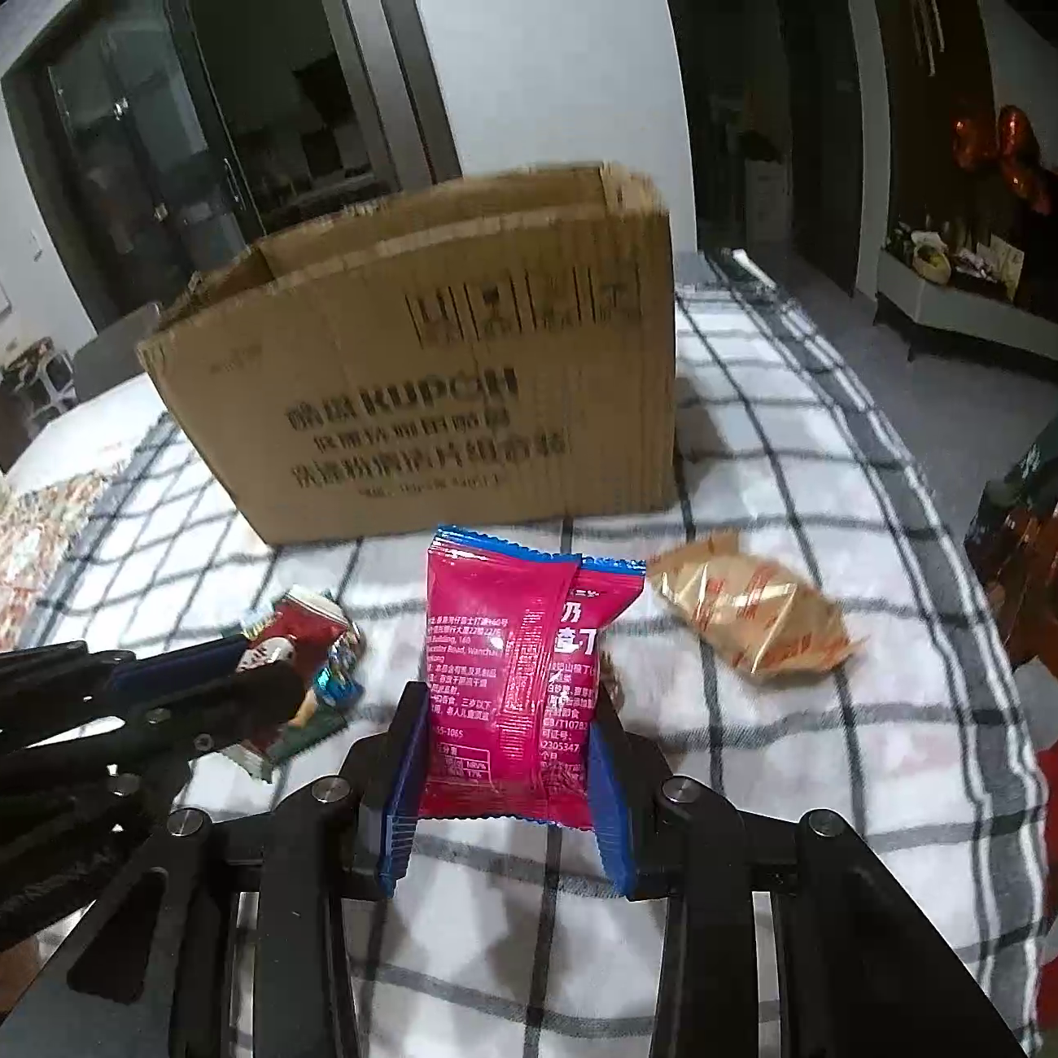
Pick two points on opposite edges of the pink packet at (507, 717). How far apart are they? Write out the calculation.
True size ≈ 6.6 cm
Edges: (489, 815), (538, 551)
Size in pixels = √((538 - 489)² + (815 - 551)²) = 269 px
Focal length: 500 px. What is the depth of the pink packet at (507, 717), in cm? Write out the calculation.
Depth = focal length × true size / size in pixels = 500 × 6.6 / 269 = 12.3 cm
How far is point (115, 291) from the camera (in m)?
1.353
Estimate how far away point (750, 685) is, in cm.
17.8
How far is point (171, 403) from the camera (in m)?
0.194
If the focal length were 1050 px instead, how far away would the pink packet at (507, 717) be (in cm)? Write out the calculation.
Depth = focal length × true size / size in pixels = 1050 × 6.6 / 269 = 25.8 cm
